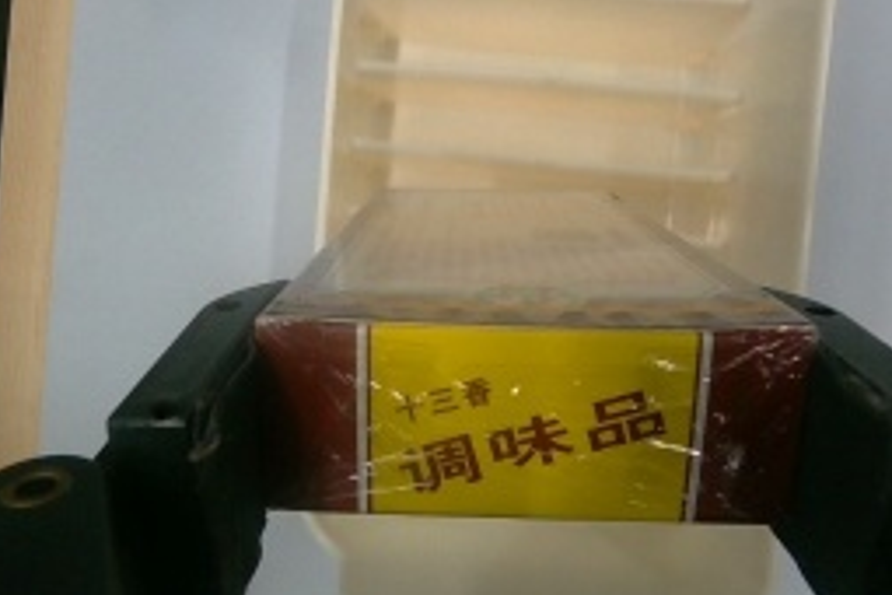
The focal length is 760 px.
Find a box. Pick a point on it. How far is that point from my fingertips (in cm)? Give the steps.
Where the fingertips would meet: pixel (496, 348), depth ≈ 11.2 cm
Box: pixel (533, 365), depth ≈ 7.7 cm
Forward = object depth - fingertip depth = 7.7 - 11.2 = -3.5 cm
Right of the fingertips ≈ 0.1 cm
Down from the fingertips ≈ 0.0 cm
Straight-line distance = sqrt(forward^2 + right^2 + down^2) = sqrt((-3.5)^2 + 0.1^2 + 0.0^2) = 3.5 cm
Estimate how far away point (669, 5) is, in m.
0.240
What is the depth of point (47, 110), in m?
0.307
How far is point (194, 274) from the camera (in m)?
0.303
